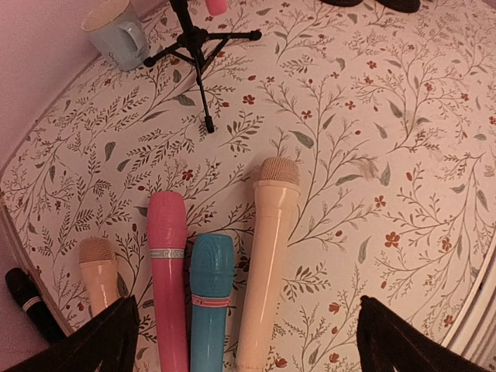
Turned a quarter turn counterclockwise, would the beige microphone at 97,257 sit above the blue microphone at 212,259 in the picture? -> No.
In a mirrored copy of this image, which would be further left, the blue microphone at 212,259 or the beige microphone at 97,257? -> The blue microphone.
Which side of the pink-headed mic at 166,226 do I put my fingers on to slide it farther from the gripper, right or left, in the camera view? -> Right.
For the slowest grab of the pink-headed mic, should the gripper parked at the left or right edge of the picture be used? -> Right.
